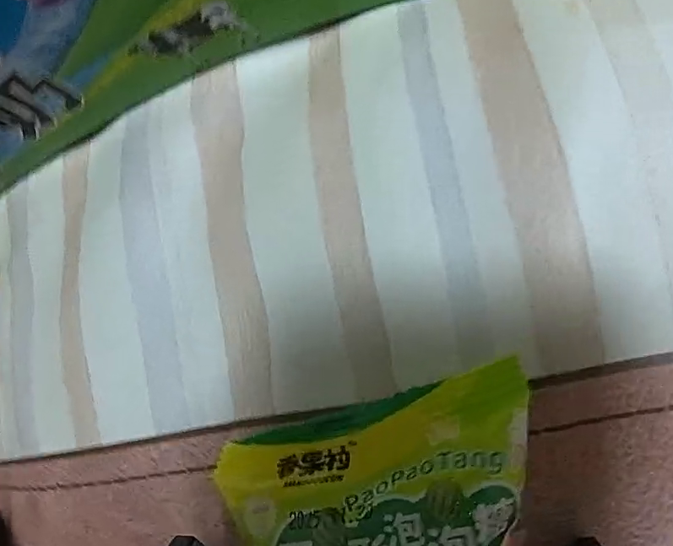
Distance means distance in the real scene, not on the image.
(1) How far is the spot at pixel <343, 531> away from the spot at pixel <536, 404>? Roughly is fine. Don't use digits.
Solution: Five centimetres.
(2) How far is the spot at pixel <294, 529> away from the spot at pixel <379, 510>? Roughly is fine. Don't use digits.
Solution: Two centimetres.
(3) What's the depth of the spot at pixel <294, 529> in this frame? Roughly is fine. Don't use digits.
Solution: Nine centimetres.
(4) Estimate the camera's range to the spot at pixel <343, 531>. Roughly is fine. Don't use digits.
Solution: Nine centimetres.
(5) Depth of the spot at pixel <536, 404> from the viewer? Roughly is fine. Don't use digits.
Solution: Eleven centimetres.
